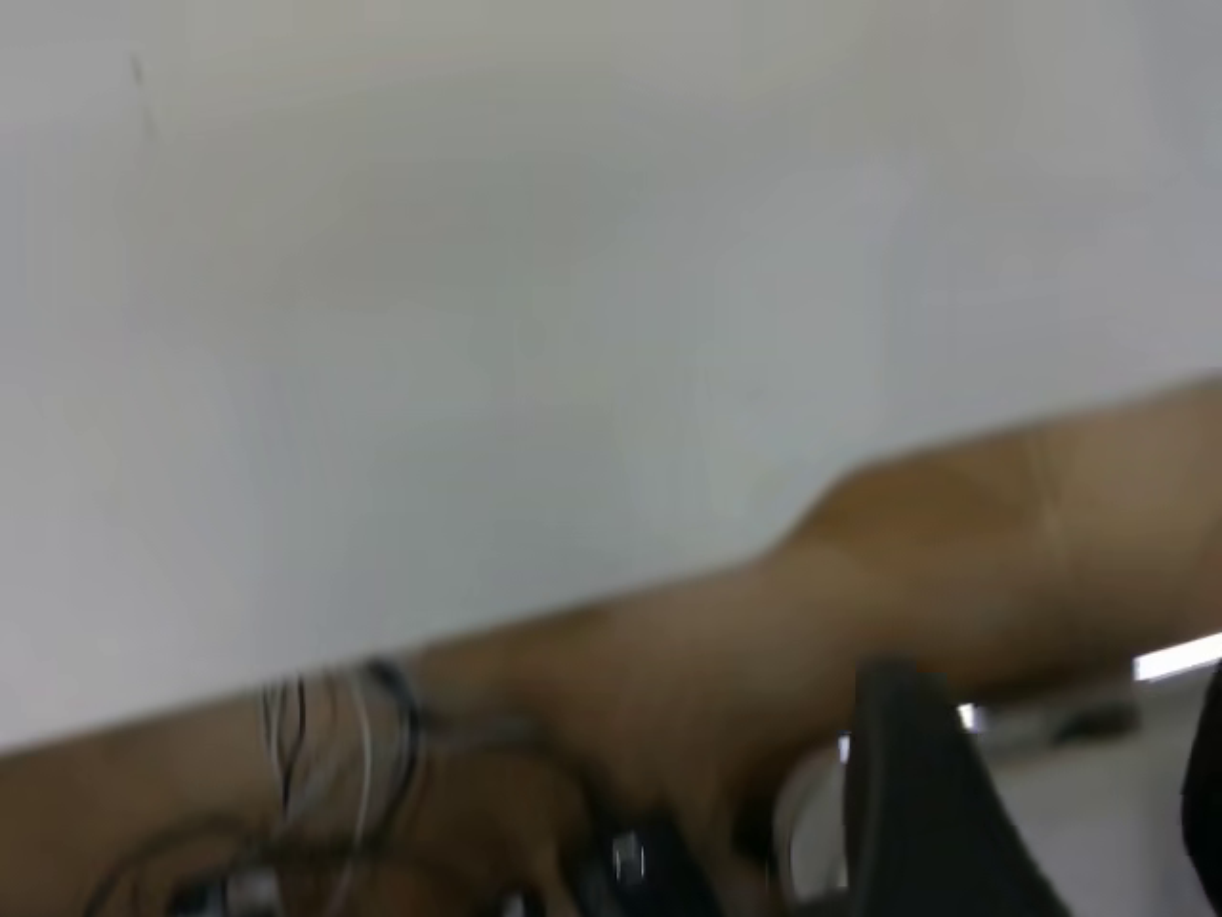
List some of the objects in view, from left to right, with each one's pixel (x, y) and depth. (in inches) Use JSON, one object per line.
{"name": "black cable", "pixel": [209, 826], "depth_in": 50.9}
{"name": "white cable", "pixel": [270, 705], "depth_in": 51.4}
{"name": "black cable", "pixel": [390, 677], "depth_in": 51.8}
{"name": "black cable", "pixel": [598, 801], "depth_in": 51.3}
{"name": "black power adapter", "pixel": [644, 868], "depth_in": 51.0}

